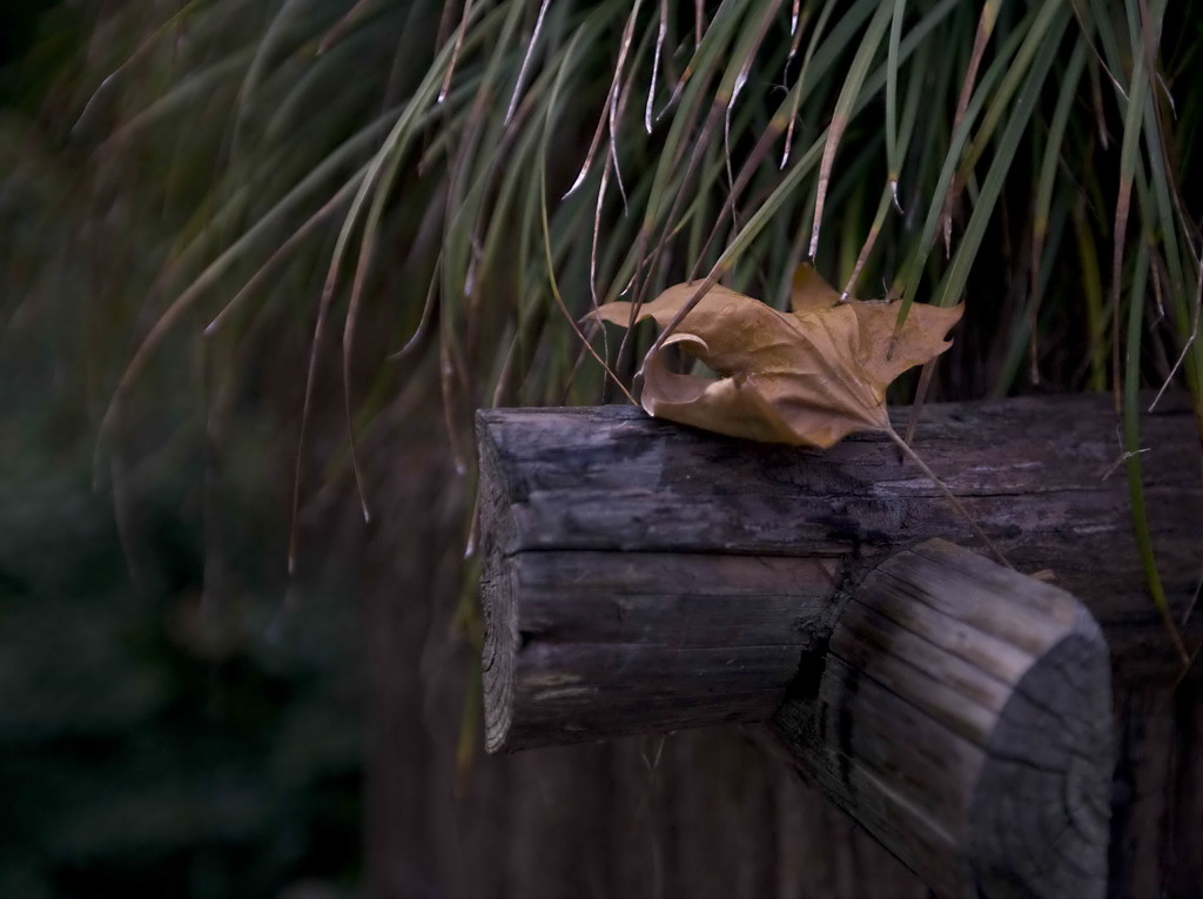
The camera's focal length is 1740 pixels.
- The leaf stem — depth?
- 699 mm
- Estimate how far the spot at column 629, row 696 lies from the weathered wood log at column 643, row 641 in the physical scene.
- 26 mm
- Range to the brown maple leaf at column 788, row 363?
- 708 mm
- depth from camera for the weathered wood log at column 643, row 641
- 679 mm
- Looking at this photo, what's the depth of the spot at column 629, row 696?
- 689 mm
